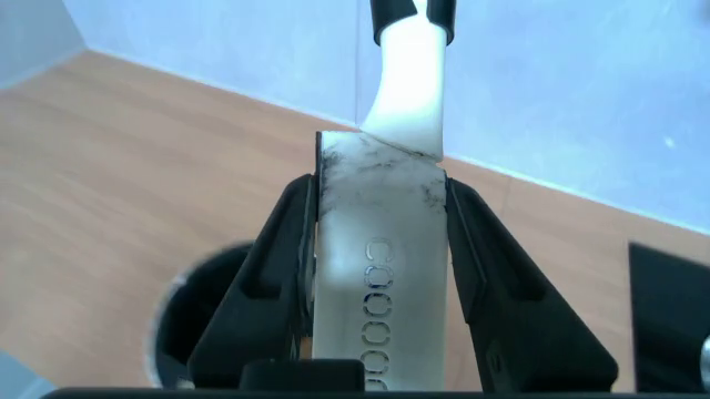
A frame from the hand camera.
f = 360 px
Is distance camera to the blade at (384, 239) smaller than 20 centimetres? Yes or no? yes
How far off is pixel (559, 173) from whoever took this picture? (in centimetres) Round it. approx. 63 centimetres
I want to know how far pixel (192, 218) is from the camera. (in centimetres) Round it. approx. 62 centimetres
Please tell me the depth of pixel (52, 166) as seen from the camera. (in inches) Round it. approx. 29 inches
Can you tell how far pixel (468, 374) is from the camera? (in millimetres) approx. 428 millimetres
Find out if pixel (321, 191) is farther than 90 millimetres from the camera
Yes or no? yes
